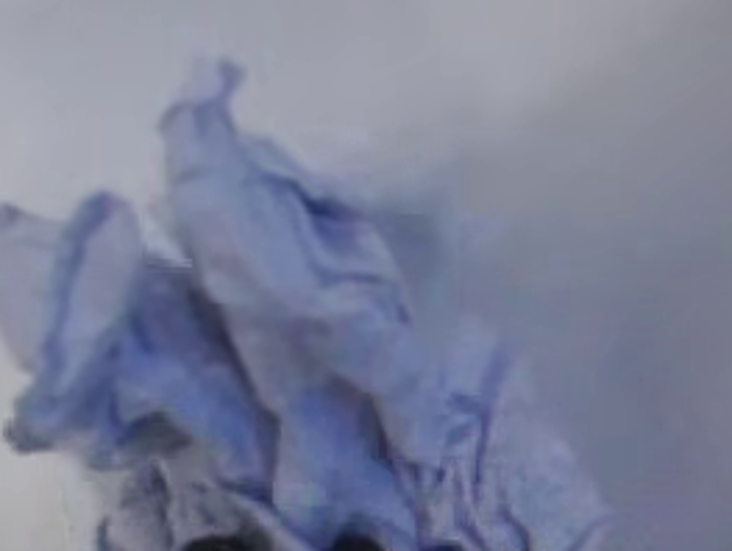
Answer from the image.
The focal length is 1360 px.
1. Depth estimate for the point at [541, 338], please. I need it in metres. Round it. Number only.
0.17
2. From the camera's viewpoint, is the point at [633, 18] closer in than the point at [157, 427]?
No.
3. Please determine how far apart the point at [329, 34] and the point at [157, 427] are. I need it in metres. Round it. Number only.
0.06
